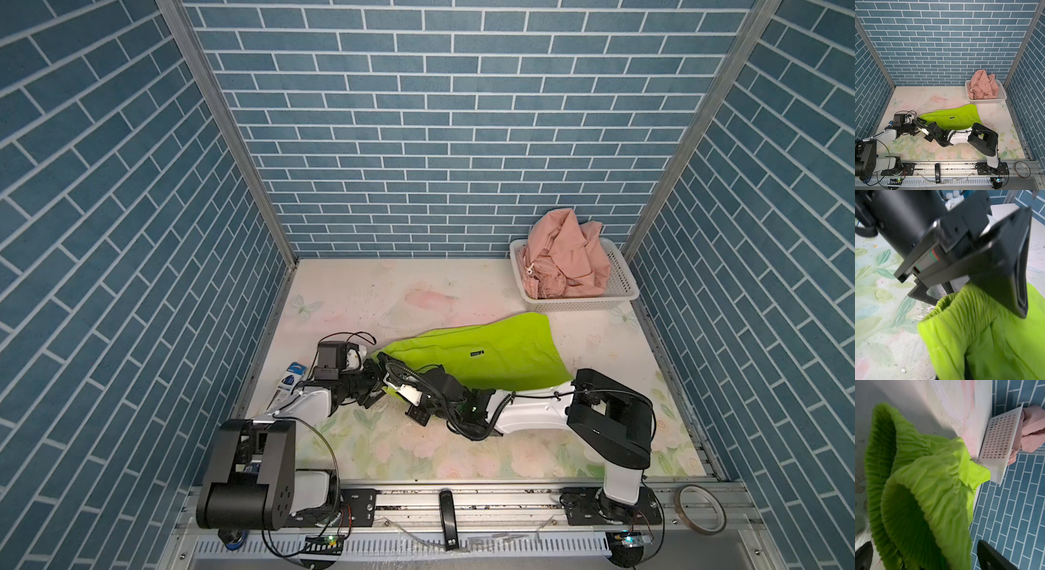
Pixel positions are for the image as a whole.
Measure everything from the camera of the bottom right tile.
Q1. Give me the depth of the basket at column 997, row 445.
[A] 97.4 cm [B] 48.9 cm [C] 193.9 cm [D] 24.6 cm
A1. B

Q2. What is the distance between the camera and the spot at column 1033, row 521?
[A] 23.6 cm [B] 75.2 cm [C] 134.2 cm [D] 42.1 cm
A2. B

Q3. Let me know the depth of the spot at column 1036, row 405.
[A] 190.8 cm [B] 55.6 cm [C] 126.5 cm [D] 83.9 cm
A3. B

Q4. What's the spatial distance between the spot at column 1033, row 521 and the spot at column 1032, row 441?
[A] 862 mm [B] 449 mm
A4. B

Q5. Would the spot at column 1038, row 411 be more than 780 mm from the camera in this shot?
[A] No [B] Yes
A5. A

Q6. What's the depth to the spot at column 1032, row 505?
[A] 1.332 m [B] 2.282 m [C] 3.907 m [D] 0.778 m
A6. D

